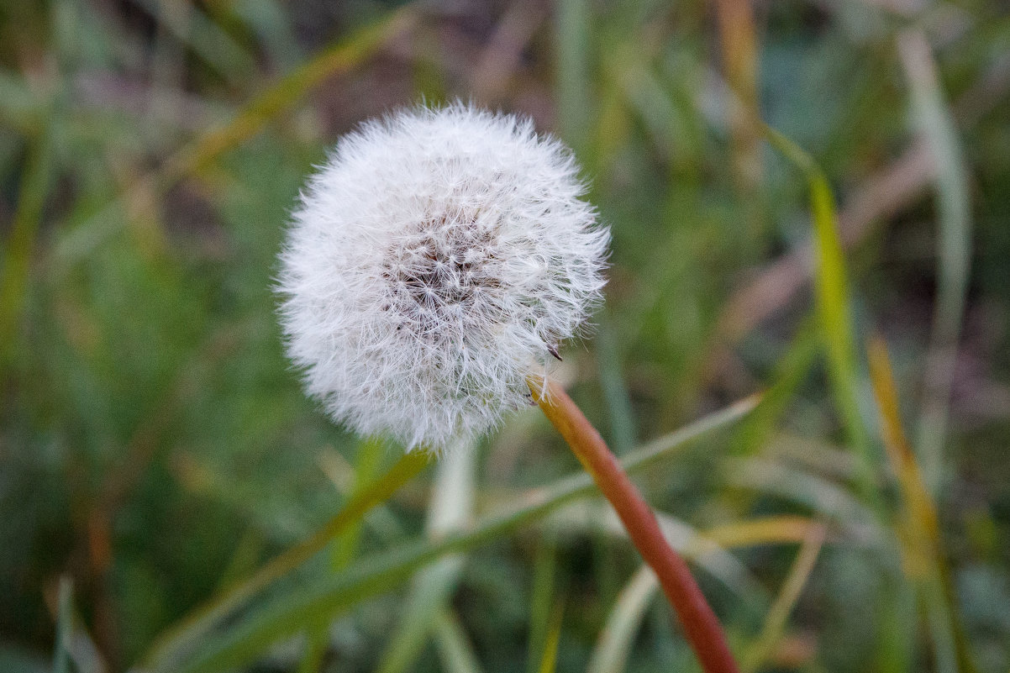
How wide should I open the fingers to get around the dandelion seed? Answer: 0.041 m.
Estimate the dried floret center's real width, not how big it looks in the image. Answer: 0.013 m.
